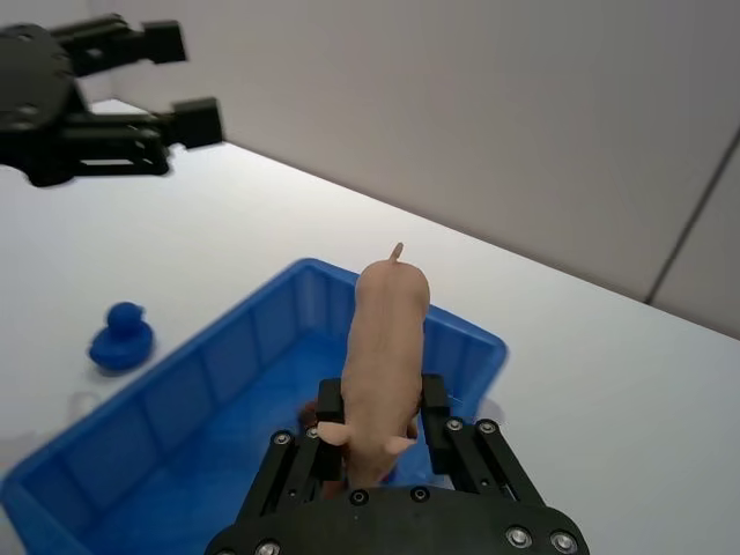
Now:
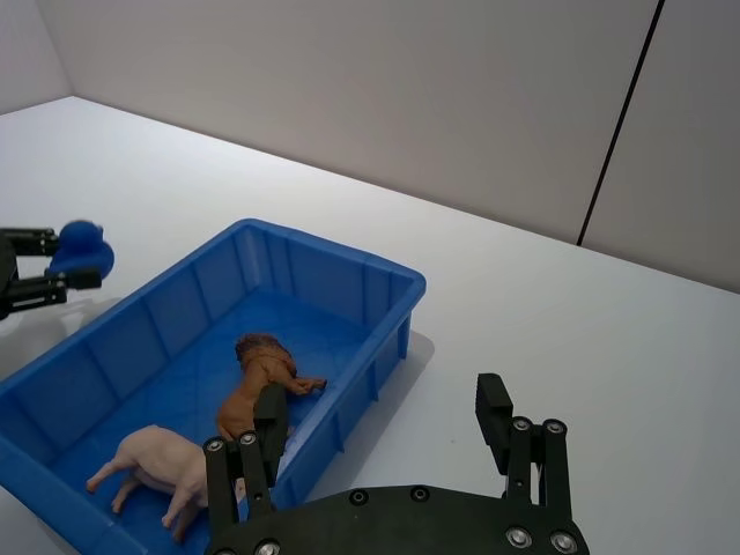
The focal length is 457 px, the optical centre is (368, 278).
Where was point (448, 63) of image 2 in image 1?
[525, 102]
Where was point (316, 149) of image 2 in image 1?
[367, 177]
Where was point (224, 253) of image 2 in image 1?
[282, 295]
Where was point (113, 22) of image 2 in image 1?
hidden
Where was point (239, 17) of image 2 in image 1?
[301, 37]
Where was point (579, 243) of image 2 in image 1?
[648, 301]
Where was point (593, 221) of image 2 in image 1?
[670, 281]
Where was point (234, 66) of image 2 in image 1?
[289, 85]
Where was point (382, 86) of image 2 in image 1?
[448, 119]
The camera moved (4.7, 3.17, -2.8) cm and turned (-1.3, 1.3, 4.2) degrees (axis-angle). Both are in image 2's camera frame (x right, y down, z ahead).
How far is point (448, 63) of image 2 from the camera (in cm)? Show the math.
Match in image 1: (525, 102)
Lens distortion: small
Corrected for the turn = (525, 102) rotated by (1.3, -1.3, -4.2) degrees = (501, 81)
Shift in x = 501 − 448 = 53 px
Pixels from centre = 501 − 368 = 133 px
Depth = (focal length × move right − pixels from centre × move ahead) / shift = (457 × 4.7 − 133 × (-2.8)) / 53 = (2147.9 − (-372.4)) / 53 = 2520.3 / 53 = 47.6 cm
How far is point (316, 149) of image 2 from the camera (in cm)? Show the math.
Match in image 1: (367, 177)
Lens distortion: small
Corrected for the turn = (367, 177) rotated by (1.3, -1.3, -4.2) degrees = (349, 167)
Shift in x = 349 − 316 = 33 px
Pixels from centre = 349 − 368 = -19 px
Depth = (focal length × move right − pixels from centre × move ahead) / shift = (457 × 4.7 − (-19) × (-2.8)) / 33 = (2147.9 − 53.2) / 33 = 2094.7 / 33 = 63.5 cm
